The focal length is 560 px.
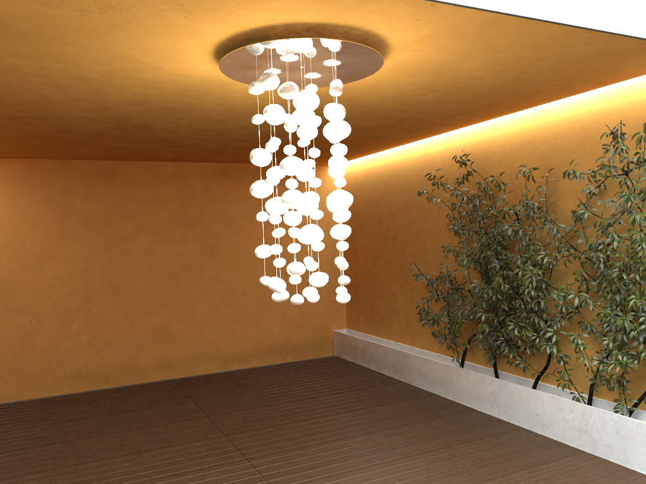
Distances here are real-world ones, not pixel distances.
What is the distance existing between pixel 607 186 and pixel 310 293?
288cm

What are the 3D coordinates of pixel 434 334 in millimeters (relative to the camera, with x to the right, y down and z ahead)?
(1241, 1030, 6236)

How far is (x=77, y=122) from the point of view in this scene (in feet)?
16.6

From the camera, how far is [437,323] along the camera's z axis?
613 centimetres

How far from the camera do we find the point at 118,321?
24.4 ft

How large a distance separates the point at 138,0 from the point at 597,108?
12.5ft

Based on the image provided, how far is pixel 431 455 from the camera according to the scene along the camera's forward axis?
470 cm

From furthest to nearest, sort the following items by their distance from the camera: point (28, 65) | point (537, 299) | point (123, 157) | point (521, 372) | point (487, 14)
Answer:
1. point (123, 157)
2. point (521, 372)
3. point (537, 299)
4. point (28, 65)
5. point (487, 14)

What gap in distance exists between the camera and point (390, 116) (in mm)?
5334

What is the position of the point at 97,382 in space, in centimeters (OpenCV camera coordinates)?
(-295, 184, 731)

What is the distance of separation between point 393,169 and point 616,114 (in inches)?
130

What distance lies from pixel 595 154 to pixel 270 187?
2.99 meters

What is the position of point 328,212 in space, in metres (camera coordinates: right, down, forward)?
(0.09, -0.46, 8.80)

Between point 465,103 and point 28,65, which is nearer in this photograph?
point 28,65

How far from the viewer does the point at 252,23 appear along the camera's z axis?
9.49 ft

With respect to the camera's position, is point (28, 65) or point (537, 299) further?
point (537, 299)

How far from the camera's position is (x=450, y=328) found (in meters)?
5.82

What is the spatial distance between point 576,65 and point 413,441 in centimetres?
336

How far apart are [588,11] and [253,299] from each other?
20.0ft

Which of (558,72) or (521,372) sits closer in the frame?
(558,72)

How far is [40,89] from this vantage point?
3935mm

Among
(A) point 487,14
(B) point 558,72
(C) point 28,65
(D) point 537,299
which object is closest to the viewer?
(A) point 487,14

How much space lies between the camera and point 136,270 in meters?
7.53
